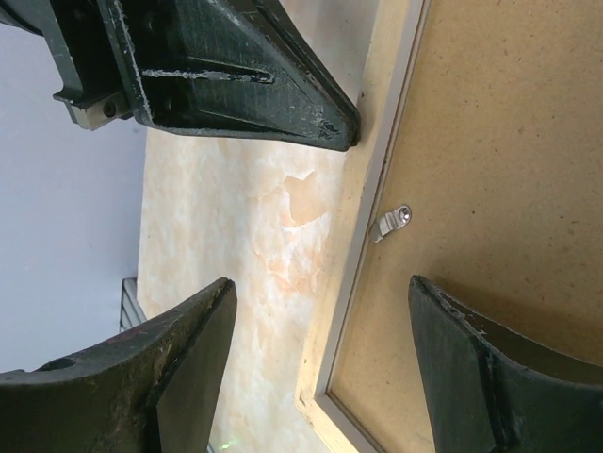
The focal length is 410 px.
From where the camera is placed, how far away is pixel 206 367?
0.115 m

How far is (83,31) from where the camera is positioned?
0.147 meters

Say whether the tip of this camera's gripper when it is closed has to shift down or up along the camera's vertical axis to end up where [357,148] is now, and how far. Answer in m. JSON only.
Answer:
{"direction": "up", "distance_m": 0.052}

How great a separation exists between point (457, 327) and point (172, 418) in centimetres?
6.9

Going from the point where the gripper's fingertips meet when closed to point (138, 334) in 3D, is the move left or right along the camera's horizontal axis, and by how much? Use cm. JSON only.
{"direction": "left", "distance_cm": 4.5}

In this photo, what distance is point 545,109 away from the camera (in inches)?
4.35

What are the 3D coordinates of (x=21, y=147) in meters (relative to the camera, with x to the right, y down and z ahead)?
(-0.310, -0.087, 0.474)

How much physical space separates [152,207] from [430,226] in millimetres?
398

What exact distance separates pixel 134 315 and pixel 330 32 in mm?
480

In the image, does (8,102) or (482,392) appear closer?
(482,392)

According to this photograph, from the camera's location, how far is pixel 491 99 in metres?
0.124

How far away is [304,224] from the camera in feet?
0.746

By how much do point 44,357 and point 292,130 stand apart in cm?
58.7

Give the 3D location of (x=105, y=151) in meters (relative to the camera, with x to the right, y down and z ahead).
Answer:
(-0.239, -0.092, 0.518)

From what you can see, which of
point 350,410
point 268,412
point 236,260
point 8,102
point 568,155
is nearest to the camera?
point 568,155

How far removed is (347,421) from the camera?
0.593ft

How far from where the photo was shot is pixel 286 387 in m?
0.248

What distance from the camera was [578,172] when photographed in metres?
0.104

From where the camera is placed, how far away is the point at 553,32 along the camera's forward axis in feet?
0.354

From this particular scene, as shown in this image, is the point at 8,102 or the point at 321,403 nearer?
the point at 321,403

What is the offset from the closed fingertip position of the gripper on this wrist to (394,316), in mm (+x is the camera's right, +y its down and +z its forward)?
(29, 15, 12)

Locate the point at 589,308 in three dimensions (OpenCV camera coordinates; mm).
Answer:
(76, 22, 101)

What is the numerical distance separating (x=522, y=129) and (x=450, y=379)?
75mm

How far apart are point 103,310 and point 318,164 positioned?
1.668 ft

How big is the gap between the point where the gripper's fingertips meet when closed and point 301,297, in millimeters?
86

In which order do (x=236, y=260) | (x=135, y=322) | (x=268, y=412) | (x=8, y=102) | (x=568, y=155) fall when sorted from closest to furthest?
(x=568, y=155)
(x=268, y=412)
(x=236, y=260)
(x=8, y=102)
(x=135, y=322)

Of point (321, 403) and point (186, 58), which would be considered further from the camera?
point (321, 403)
